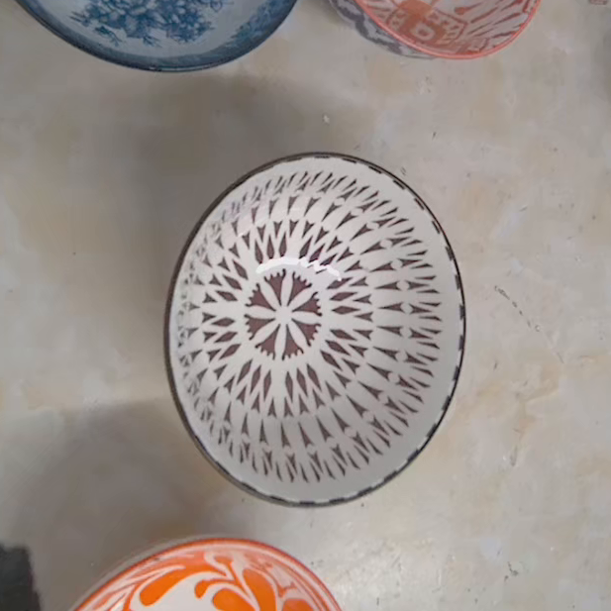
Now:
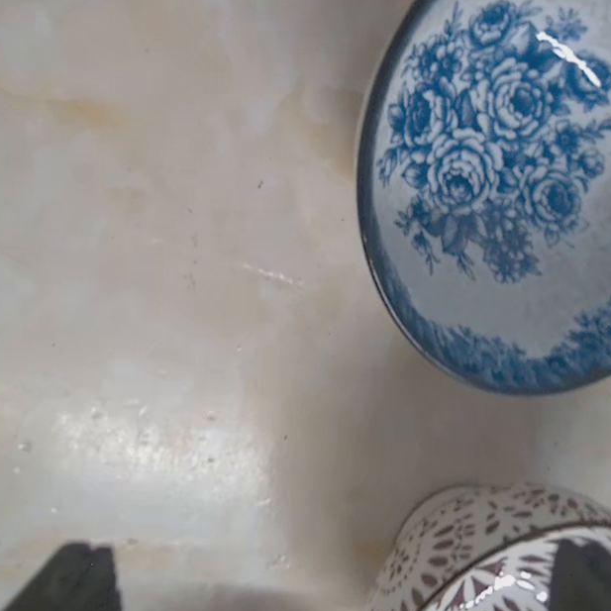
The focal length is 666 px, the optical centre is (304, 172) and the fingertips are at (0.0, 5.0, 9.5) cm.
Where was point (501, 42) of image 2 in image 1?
out of view
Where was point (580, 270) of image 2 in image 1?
[239, 11]
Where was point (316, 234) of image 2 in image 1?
[32, 71]
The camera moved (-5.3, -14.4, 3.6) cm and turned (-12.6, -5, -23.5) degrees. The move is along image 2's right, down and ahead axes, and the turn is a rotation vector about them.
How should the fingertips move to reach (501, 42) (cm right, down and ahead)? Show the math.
Same point in image 1: out of view, so can't triangulate
Estimated depth ≈ 20.3 cm
Right of the camera ≈ 6.0 cm
Down from the camera ≈ -3.7 cm
From the fingertips = (right, down, depth) - fingertips = (6.0, -3.7, 20.3) - (0.0, 5.0, 9.5) = (6.0, -8.7, 10.8) cm
Would the fingertips close on that exact spot? no
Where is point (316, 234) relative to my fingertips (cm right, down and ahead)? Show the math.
Same point in image 1: (32, 71)
Lens distortion: small
Without the rotation = (32, 71) rotated by (12.6, 5, 23.5) degrees = (174, -174)
Shift in y = -174 - 234 = -408 px
Pixels from centre = -174 - 172 = -346 px
Depth = (focal length · move down - pixels from centre · move ahead) / shift = (666 · (-14.4) - (-346) · 3.6) / (-408) = (-9590.4 - (-1245.6)) / (-408) = -8344.8 / (-408) = 20.5 cm
Right of the camera = (x - centre x) · depth / focal length = (316 - 304) · 20.5 / 666 = 0.4 cm
Down from the camera = (y - centre y) · depth / focal length = (234 - 172) · 20.5 / 666 = 1.9 cm
From the fingertips = (right, down, depth) - fingertips = (0.4, 1.9, 20.5) - (0.0, 5.0, 9.5) = (0.4, -3.1, 11.0) cm
Would the fingertips close on that exact spot? no
